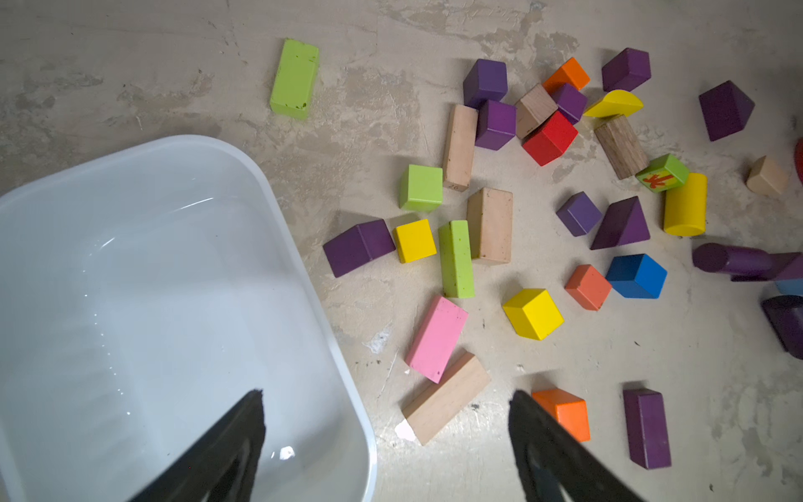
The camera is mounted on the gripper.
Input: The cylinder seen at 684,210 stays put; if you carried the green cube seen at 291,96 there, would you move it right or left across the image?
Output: right
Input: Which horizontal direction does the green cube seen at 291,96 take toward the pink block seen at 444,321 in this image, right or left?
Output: right
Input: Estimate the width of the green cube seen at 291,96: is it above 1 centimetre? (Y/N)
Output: Y
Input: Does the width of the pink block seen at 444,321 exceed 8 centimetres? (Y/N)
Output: N
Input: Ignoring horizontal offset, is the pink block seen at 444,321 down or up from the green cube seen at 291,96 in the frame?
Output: down
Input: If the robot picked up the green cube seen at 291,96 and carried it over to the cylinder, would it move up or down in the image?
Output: down
